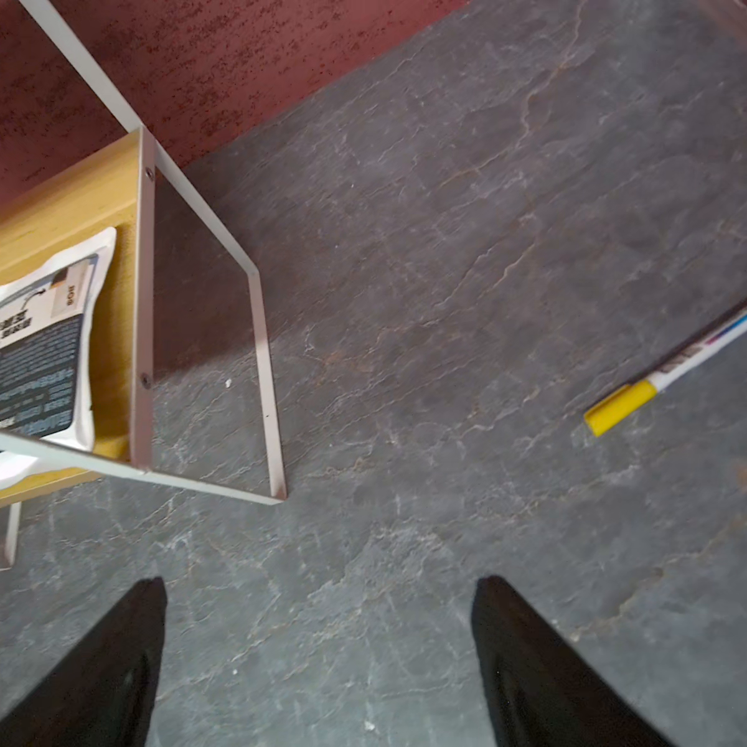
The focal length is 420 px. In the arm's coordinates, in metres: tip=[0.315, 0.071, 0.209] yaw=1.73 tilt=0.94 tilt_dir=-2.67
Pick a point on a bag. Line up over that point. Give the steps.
Bag: pixel (23, 390)
Where the gripper would land: (434, 580)
Error right in the picture ≈ -0.154 m
Error up in the picture ≈ 0.074 m
Picture right, in the arm's axes = (cos(yaw), sin(yaw)) = (cos(1.73), sin(1.73)) = (-0.159, 0.987)
Picture up, in the arm's axes = (-sin(yaw), cos(yaw)) = (-0.987, -0.159)
Move = error right × picture right + error up × picture up = -0.154 × (-0.159, 0.987) + 0.074 × (-0.987, -0.159) = (-0.049, -0.164) m
New position = tip + move = (0.315, 0.071) + (-0.049, -0.164) = (0.266, -0.093) m
Distance to move = √((-0.049)² + (-0.164)²) = 0.171 m
Already lined up (within 0.02 m)? 0.171 ≥ 0.02, so no
